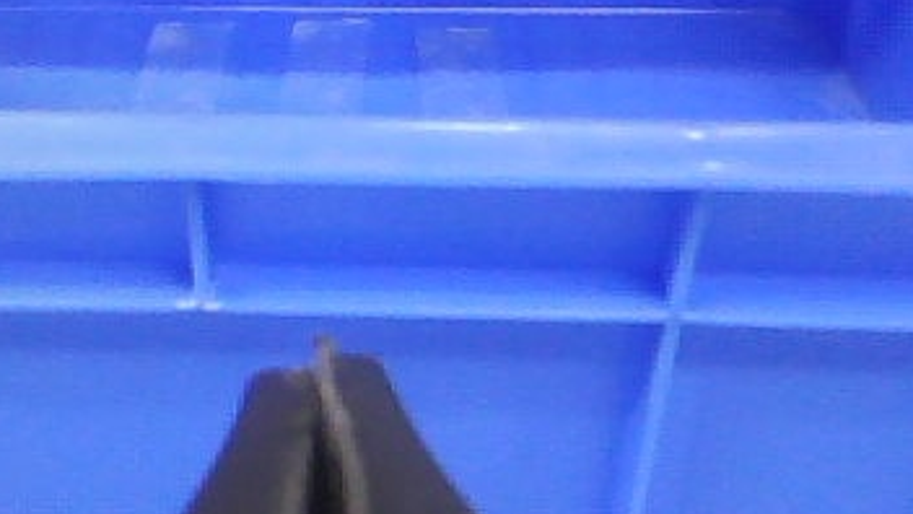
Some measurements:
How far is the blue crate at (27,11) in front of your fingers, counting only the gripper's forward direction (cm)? 40.2 cm
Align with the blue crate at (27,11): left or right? left
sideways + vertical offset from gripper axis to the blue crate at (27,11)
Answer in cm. 11.4 cm left / 7.4 cm down
